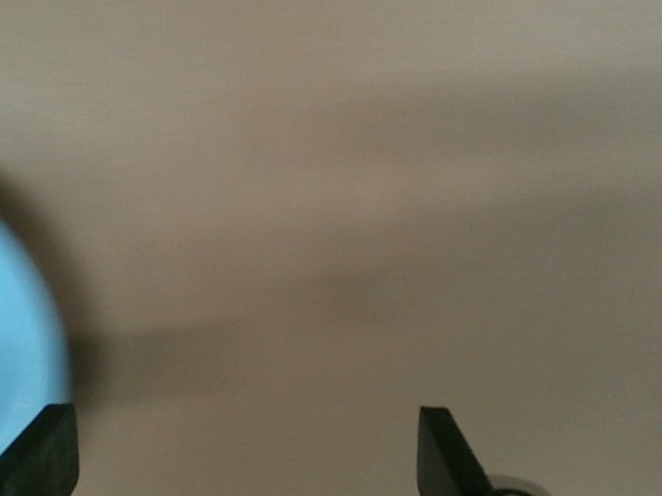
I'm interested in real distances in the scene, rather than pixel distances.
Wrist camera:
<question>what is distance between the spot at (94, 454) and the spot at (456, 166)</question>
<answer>21.7 cm</answer>
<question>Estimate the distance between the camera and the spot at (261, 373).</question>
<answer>27.5 cm</answer>
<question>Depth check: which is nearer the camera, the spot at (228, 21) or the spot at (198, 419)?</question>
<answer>The spot at (228, 21)</answer>
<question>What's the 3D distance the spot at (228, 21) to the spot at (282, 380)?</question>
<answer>16.3 cm</answer>
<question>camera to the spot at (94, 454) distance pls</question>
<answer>27.7 cm</answer>
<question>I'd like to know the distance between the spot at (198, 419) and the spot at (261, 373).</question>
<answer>3.8 cm</answer>
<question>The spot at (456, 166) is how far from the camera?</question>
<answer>26.1 cm</answer>
